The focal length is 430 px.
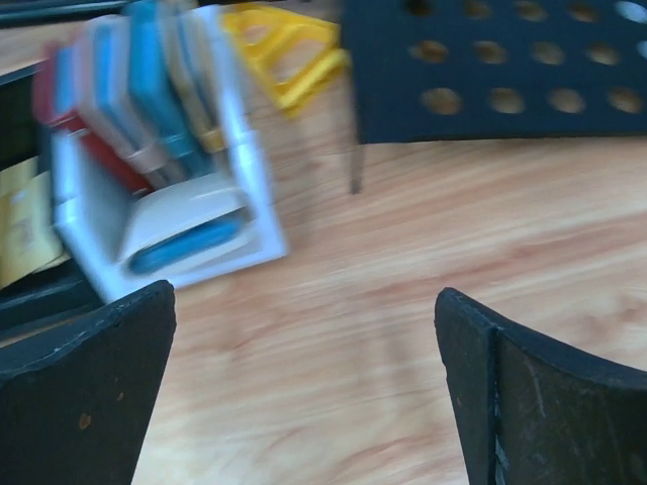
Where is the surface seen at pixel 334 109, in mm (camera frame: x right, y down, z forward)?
(9, -108, 352)

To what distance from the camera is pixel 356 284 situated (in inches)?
11.67

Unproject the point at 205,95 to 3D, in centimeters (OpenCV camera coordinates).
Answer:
(-7.4, -9.2, 27.0)

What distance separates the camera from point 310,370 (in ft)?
0.917

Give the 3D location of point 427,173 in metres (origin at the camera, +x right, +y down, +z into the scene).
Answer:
(0.076, -0.051, 0.320)

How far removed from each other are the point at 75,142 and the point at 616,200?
1.174 ft

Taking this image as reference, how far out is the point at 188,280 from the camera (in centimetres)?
27.9

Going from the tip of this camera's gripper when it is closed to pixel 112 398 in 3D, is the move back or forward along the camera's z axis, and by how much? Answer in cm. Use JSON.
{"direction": "back", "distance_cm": 4.5}

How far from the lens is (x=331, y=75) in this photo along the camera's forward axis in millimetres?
358

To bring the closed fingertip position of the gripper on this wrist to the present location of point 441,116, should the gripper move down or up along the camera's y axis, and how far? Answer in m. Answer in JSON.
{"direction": "up", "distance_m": 0.096}

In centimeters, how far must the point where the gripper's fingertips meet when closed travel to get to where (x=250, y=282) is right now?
16.5

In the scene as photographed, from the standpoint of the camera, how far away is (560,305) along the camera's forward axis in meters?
0.273

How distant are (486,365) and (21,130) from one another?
1.328ft

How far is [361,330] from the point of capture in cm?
28.4

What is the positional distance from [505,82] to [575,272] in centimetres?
13.3

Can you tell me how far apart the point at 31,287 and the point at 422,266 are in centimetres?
28.3

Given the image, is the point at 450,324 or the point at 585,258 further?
the point at 585,258

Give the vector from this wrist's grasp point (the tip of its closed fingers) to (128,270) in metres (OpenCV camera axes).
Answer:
(-0.103, -0.001, 0.095)

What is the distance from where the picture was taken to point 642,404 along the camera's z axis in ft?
0.169

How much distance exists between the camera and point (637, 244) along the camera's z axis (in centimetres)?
28.1

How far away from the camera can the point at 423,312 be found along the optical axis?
283 mm

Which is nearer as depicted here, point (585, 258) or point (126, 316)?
point (126, 316)

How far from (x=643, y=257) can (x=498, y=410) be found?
0.250m

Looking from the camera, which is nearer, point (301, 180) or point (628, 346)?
point (628, 346)

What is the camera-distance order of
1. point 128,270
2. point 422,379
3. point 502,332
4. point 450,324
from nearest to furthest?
point 502,332, point 450,324, point 128,270, point 422,379

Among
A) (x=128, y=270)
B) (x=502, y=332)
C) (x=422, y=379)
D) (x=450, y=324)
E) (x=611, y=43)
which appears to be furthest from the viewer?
(x=611, y=43)
